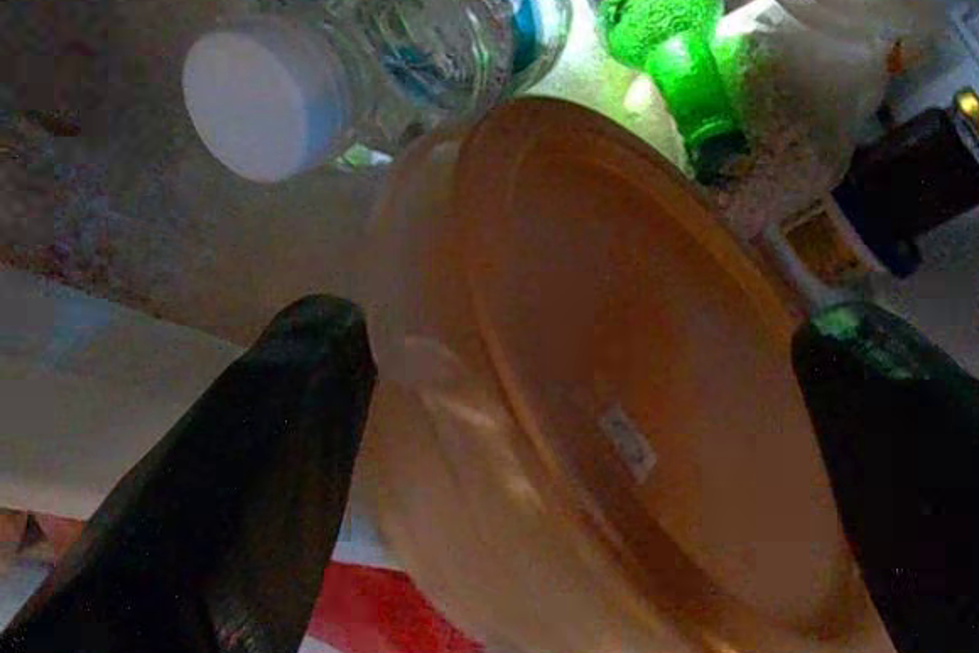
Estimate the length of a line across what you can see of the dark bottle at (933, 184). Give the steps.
Real size: about 6.5 cm
Edges: (888, 129), (958, 215)
Size in pixels = sqrt((958 - 888)^2 + (215 - 129)^2) = 111 px
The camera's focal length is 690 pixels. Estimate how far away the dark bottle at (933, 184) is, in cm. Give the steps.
Depth = focal length * real size / size in pixels = 690 * 6.5 / 111 = 40.4 cm
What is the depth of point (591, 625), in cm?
10.1
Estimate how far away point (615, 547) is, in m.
0.097
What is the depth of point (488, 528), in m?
0.106
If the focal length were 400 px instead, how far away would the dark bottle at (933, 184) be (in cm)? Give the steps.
Depth = focal length * real size / size in pixels = 400 * 6.5 / 111 = 23.4 cm
